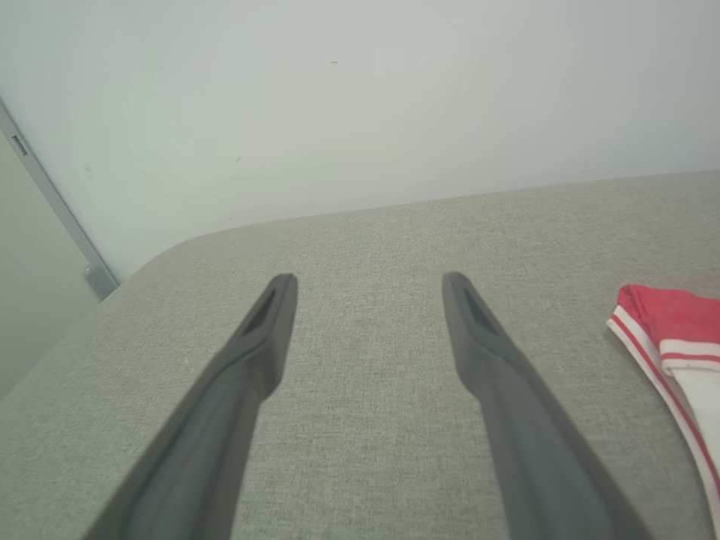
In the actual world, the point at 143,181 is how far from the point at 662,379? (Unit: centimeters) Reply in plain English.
Measured point to point, the point at 143,181 and the point at 662,379 are 81.3 centimeters apart.

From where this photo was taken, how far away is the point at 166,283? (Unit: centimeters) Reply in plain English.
Looking through the camera, the point at 166,283 is about 41.7 centimeters away.

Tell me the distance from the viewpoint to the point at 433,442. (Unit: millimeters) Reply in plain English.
The point at 433,442 lies at roughly 191 millimeters from the camera.

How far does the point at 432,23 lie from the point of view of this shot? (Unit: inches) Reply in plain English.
The point at 432,23 has a depth from the camera of 19.3 inches.

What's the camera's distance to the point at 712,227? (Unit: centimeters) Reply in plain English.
From the lens, the point at 712,227 is about 27.0 centimeters away.

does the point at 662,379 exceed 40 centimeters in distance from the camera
No.

